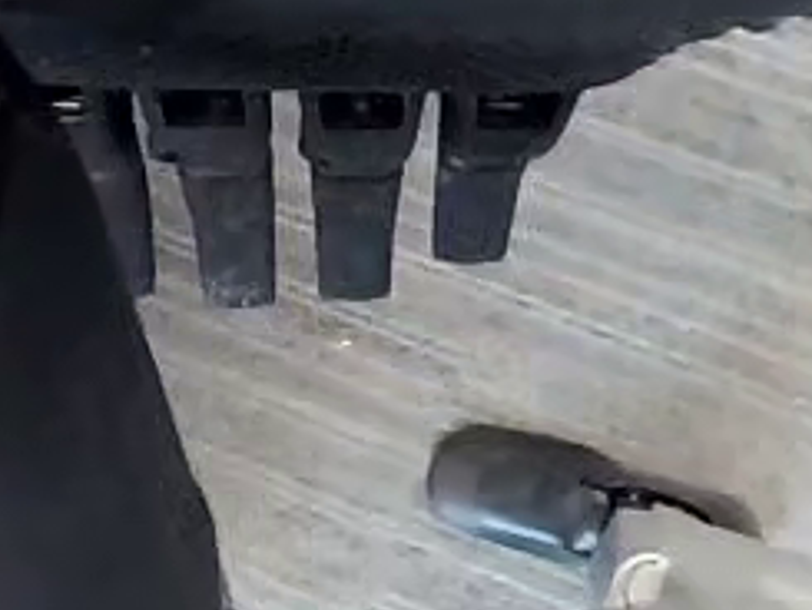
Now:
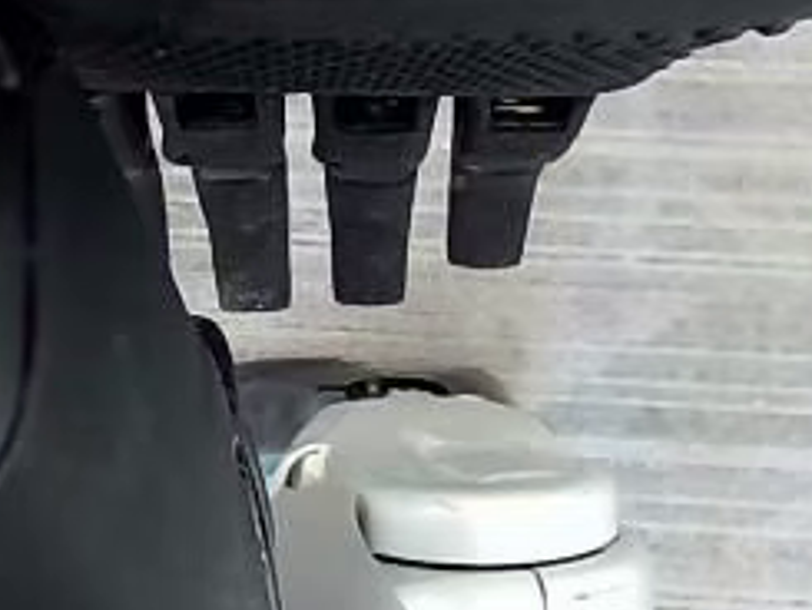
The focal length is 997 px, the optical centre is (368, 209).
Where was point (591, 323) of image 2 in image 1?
out of view
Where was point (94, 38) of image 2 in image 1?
on the gripper
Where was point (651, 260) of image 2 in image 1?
out of view
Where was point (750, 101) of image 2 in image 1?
out of view
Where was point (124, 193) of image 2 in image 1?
on the gripper
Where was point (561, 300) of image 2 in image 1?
out of view
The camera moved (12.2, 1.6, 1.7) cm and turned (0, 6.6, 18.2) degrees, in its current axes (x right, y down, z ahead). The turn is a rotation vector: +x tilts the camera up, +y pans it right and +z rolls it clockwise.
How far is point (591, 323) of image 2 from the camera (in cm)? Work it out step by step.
Same point in image 1: out of view, so can't triangulate
Depth by eye ~ 62.8 cm
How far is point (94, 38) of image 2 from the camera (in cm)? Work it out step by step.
Same point in image 1: it moves with the camera, so can't triangulate
Depth by eye ~ 7.7 cm
